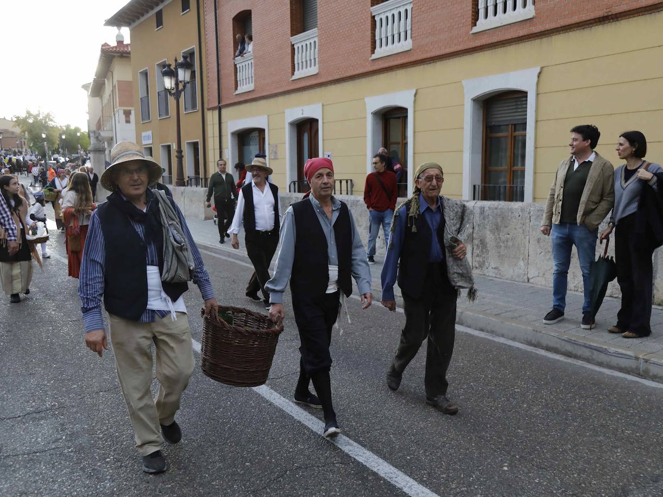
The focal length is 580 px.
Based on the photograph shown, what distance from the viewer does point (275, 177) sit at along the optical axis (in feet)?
54.1

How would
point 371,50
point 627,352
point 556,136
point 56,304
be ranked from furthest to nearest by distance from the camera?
point 371,50
point 556,136
point 56,304
point 627,352

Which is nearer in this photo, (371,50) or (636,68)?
(636,68)

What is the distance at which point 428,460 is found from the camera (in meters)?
3.39

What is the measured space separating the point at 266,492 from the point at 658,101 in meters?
7.15

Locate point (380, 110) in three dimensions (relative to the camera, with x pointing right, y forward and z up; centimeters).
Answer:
(106, 1250, 294)

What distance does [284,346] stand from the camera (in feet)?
18.7

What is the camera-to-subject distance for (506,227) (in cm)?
824

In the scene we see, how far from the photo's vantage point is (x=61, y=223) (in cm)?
1509

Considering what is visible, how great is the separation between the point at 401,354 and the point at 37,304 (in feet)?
17.6

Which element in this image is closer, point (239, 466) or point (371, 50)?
point (239, 466)

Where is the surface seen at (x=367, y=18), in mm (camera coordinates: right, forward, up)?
(773, 12403, 4882)

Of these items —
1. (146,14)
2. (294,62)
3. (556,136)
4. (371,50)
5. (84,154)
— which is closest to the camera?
(556,136)

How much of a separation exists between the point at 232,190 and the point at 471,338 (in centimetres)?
835

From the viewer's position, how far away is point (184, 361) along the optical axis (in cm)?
335

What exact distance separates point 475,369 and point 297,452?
2084 millimetres

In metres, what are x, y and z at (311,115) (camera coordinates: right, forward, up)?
(-0.48, 14.50, 3.31)

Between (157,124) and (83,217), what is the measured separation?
1836 centimetres

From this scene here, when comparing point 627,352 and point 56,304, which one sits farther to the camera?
point 56,304

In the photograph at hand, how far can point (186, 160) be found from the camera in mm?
22508

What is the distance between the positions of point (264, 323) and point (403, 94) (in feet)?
28.9

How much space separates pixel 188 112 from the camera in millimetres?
21554

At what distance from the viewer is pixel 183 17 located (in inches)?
825
